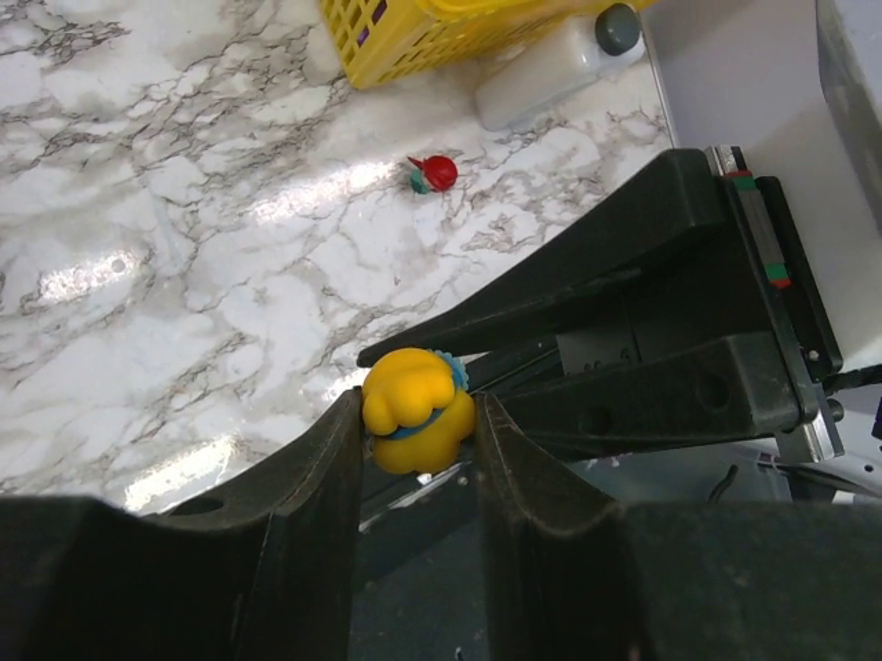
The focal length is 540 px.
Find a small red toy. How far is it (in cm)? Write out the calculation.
Position in the image: (436, 172)
Endpoints: (432, 156), (434, 190)
Size in pixels = √((434 − 432)² + (190 − 156)²) = 34 px
True size ≈ 3.3 cm
Depth = focal length × true size ÷ size in pixels = 540 × 3.3 ÷ 34 = 52.4 cm
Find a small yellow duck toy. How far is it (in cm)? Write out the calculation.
Position in the image: (418, 406)
Endpoints: (418, 349), (418, 471)
Size in pixels = 471 − 349 = 122 px
True size ≈ 3.1 cm
Depth = focal length × true size ÷ size in pixels = 540 × 3.1 ÷ 122 = 13.7 cm
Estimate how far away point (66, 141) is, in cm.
41.9
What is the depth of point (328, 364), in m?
0.514
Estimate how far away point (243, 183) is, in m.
0.475
